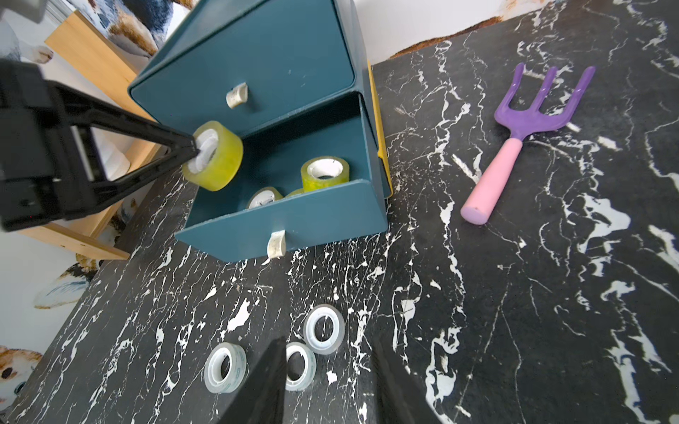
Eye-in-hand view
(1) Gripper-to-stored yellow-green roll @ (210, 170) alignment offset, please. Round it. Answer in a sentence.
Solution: Aiming the tool tip at the stored yellow-green roll @ (210, 170) without moving forward requires 10 centimetres to the left and 3 centimetres up.
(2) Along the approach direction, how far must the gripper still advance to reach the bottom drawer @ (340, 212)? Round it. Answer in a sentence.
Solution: Looking down the gripper's axis, the fingertips are behind the bottom drawer by 10 centimetres.
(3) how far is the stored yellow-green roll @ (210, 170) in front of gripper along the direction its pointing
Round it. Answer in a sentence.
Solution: For the fingertips to be even with the stored yellow-green roll @ (210, 170), the arm must advance 13 centimetres.
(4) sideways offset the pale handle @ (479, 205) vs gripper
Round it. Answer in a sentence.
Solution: The left/right displacement of the pale handle @ (479, 205) relative to the tool tip is 15 centimetres to the right.
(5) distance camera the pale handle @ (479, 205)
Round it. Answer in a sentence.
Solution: From the viewpoint of this photo, the pale handle @ (479, 205) is 23 centimetres away.
